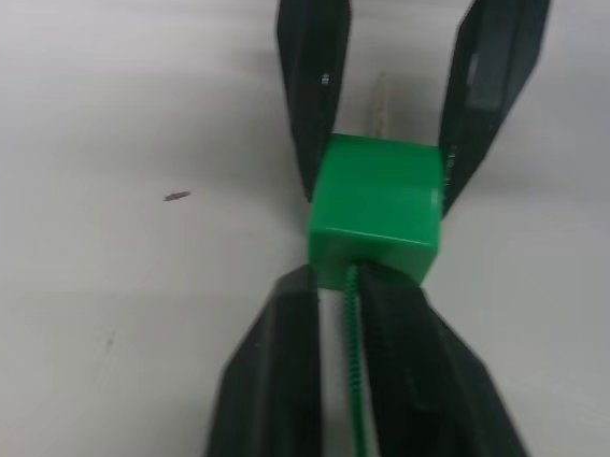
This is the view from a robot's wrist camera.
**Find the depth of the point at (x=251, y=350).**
Somewhere near 6.8 cm.

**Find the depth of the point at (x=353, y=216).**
Somewhere near 9.2 cm.

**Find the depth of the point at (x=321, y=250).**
Somewhere near 9.7 cm.

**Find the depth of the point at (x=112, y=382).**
Somewhere near 9.4 cm.

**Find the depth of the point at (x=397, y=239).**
Somewhere near 8.9 cm.

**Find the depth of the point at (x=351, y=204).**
Somewhere near 9.4 cm.

